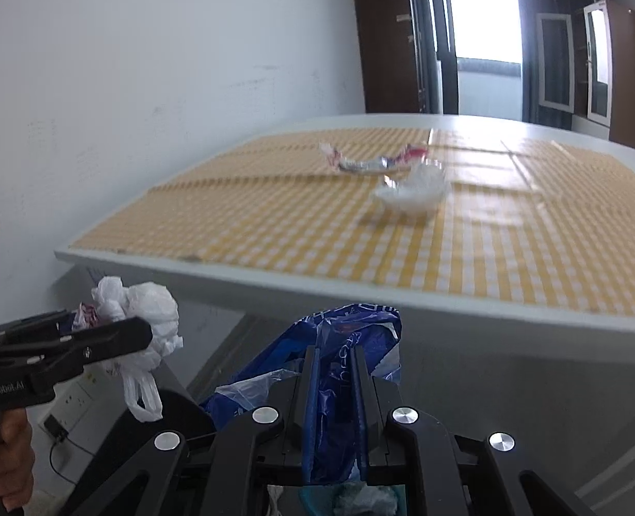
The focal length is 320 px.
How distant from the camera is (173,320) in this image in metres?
0.176

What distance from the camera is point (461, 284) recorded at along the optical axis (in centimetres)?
23.6

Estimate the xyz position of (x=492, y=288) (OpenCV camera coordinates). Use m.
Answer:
(0.140, 0.022, 0.226)

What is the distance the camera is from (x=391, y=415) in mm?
73

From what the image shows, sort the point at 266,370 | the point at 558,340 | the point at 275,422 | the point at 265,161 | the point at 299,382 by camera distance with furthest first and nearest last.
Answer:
1. the point at 265,161
2. the point at 558,340
3. the point at 266,370
4. the point at 299,382
5. the point at 275,422

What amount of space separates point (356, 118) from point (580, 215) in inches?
39.38

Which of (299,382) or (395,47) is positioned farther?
(395,47)

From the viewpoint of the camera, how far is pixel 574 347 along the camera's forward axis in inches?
7.26

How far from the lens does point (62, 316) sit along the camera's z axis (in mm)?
168

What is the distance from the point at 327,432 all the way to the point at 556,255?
284 millimetres

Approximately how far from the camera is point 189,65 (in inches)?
33.16

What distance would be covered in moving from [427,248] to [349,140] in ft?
1.850

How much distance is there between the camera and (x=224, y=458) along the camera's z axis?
0.059 meters

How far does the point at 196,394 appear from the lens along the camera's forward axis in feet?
3.327

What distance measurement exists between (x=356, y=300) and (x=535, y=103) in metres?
3.556

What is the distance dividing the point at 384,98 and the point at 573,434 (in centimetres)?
252.5

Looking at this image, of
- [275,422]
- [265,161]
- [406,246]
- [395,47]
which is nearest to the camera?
[275,422]

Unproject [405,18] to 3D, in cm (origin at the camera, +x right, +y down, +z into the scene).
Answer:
(64.2, -188.6, 187.8)

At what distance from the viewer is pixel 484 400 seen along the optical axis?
0.835m

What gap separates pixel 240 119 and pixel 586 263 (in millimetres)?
1186

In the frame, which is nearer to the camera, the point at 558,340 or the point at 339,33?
the point at 558,340

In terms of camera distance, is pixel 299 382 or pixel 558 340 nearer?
pixel 299 382

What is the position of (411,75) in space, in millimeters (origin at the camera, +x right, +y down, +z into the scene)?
(714, -1458, 2132)
